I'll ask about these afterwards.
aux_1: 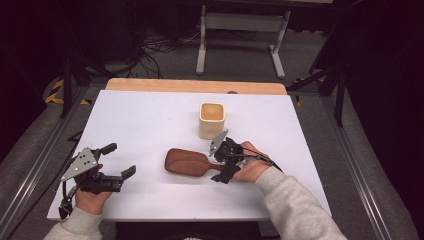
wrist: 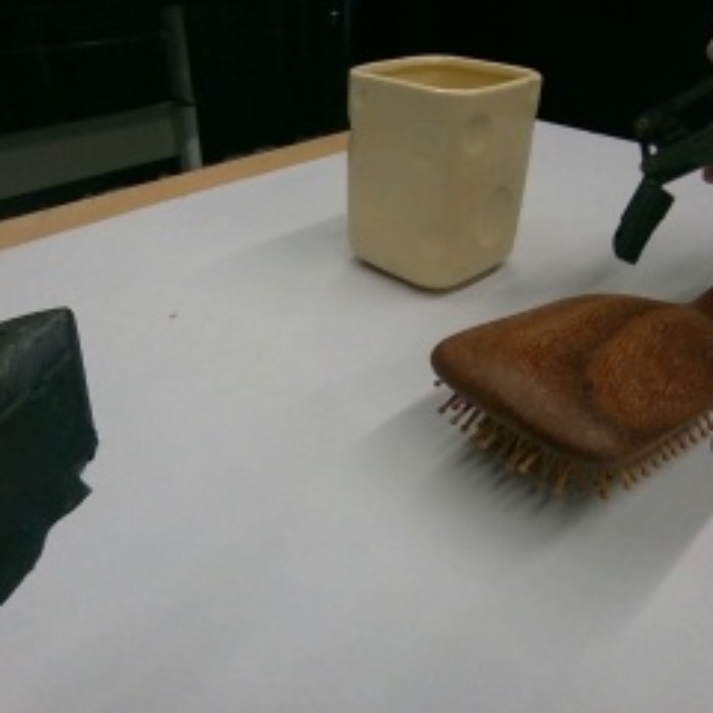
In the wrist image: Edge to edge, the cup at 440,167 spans 9.8 cm.
